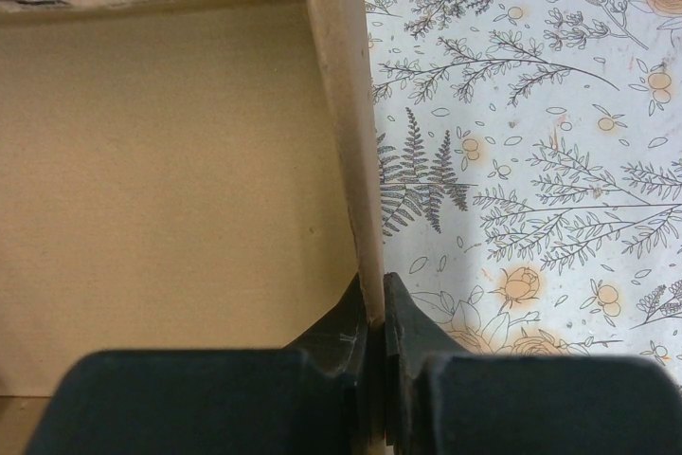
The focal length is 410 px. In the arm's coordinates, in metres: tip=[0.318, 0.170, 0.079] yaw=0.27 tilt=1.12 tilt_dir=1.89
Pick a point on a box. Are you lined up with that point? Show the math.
Box: pixel (170, 191)
Going straight down, the gripper lands at: (392, 299)
Gap right in the picture ≈ -0.073 m
Gap up in the picture ≈ 0.032 m
Picture right, in the arm's axes = (cos(yaw), sin(yaw)) = (cos(0.27), sin(0.27)) = (0.964, 0.267)
Picture up, in the arm's axes = (-sin(yaw), cos(yaw)) = (-0.267, 0.964)
Move = gap right * picture right + gap up * picture up = -0.073 * (0.964, 0.267) + 0.032 * (-0.267, 0.964) = (-0.079, 0.011) m
New position = tip + move = (0.318, 0.170) + (-0.079, 0.011) = (0.239, 0.181) m
Distance to move = sqrt((-0.079)^2 + 0.011^2) = 0.080 m
Lined up (within 0.02 m)? 0.080 >= 0.02, so no
